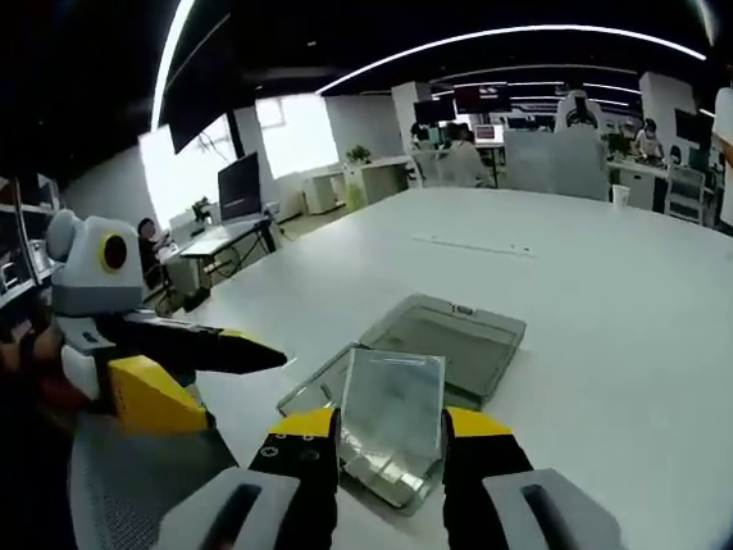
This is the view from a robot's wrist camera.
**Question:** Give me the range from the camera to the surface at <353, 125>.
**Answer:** The surface at <353, 125> sits about 534.9 cm away.

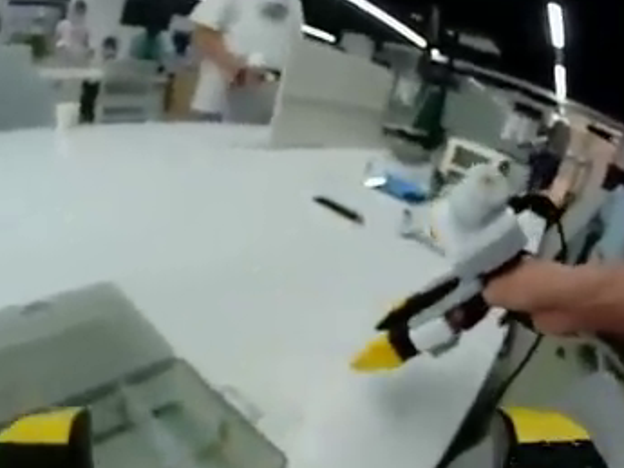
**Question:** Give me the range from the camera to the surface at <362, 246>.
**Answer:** The surface at <362, 246> sits about 65.6 cm away.

